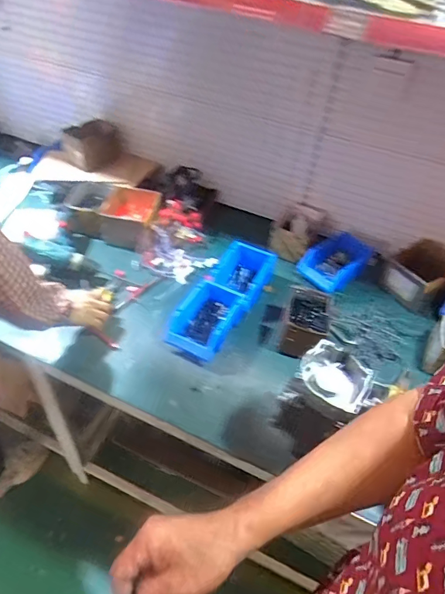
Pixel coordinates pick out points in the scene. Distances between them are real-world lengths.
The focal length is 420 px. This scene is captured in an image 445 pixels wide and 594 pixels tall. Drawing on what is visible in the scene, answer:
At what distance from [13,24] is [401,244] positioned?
1.271 m

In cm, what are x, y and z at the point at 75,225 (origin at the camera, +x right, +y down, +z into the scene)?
(-42.4, -20.5, 121.8)

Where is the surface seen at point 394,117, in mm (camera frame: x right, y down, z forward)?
(407, -425, 1001)

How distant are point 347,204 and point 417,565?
3.588 feet

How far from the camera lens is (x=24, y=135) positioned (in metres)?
1.583

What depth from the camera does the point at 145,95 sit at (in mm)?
1268

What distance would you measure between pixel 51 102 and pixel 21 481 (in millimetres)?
1268

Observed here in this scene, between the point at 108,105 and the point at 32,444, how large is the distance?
1.143 meters

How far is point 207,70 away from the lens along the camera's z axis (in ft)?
3.605

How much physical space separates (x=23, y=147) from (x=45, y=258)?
733 millimetres

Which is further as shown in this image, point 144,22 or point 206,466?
point 206,466

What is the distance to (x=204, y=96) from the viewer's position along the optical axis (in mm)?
1191

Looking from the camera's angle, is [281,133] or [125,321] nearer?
[125,321]

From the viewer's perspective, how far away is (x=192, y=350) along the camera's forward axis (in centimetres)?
94.5

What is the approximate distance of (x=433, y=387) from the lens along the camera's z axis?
42.2 centimetres

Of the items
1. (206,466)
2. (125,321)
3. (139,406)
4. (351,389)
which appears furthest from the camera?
(206,466)

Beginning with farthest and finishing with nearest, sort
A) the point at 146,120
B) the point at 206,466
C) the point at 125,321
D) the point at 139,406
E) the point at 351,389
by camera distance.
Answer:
the point at 146,120 > the point at 206,466 > the point at 125,321 > the point at 139,406 > the point at 351,389

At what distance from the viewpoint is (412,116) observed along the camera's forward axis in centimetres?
96.8

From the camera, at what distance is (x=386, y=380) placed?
94.5 cm

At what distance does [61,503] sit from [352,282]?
115.6 centimetres

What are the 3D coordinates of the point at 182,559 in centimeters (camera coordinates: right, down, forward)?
(-3.7, 24.0, 38.8)

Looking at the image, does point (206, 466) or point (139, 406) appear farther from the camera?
point (206, 466)

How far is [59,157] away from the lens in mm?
1312
